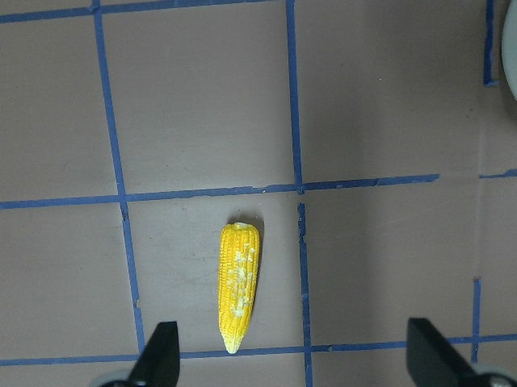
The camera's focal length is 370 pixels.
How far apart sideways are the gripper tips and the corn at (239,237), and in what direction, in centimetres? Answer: The side offset from the fingertips to the corn at (239,237) works out to 3.9 centimetres left.
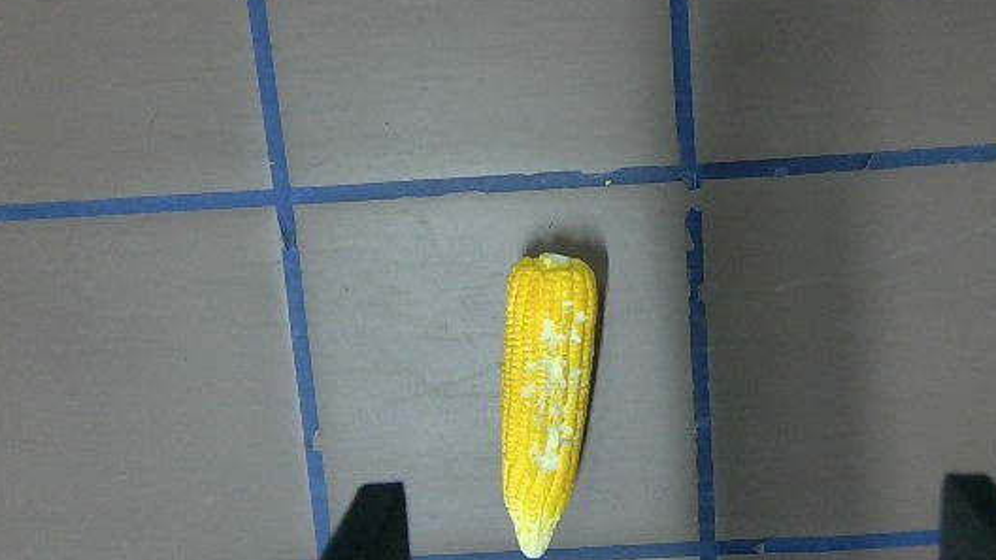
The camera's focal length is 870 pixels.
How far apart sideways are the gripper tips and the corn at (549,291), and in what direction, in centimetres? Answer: The side offset from the fingertips to the corn at (549,291) works out to 4.0 centimetres left.
